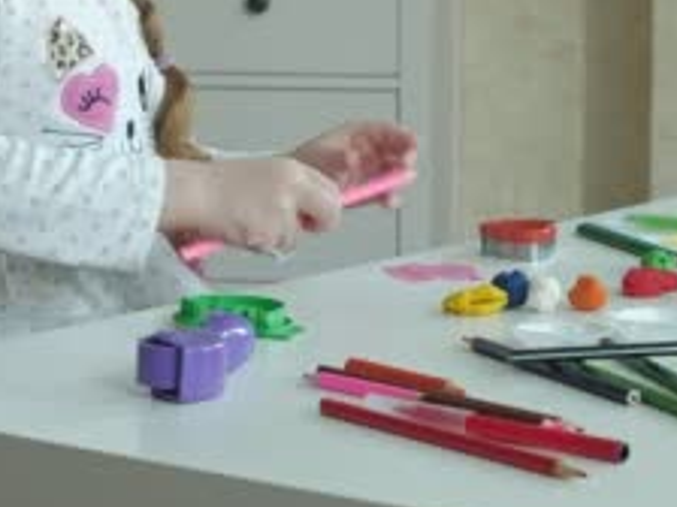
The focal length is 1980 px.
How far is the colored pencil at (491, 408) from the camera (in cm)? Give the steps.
Edges: (422, 394), (561, 423)
Physical size across the line of sight ≈ 5.0 cm
Size in pixels = √((561 − 422)² + (423 − 394)²) = 142 px
Distance = focal length × physical size ÷ size in pixels = 1980 × 5.0 ÷ 142 = 69.7 cm
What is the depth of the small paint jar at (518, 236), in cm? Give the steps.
Edges: (478, 236), (557, 236)
Physical size across the line of sight ≈ 4.5 cm
Size in pixels = 557 − 478 = 79 px
Distance = focal length × physical size ÷ size in pixels = 1980 × 4.5 ÷ 79 = 112.8 cm
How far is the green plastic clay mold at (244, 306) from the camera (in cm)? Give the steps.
Edges: (178, 304), (301, 325)
Physical size across the line of sight ≈ 5.6 cm
Size in pixels = √((301 − 178)² + (325 − 304)²) = 125 px
Distance = focal length × physical size ÷ size in pixels = 1980 × 5.6 ÷ 125 = 88.7 cm
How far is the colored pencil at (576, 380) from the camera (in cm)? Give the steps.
Edges: (521, 362), (637, 402)
Physical size across the line of sight ≈ 4.7 cm
Size in pixels = √((637 − 521)² + (402 − 362)²) = 123 px
Distance = focal length × physical size ÷ size in pixels = 1980 × 4.7 ÷ 123 = 75.7 cm
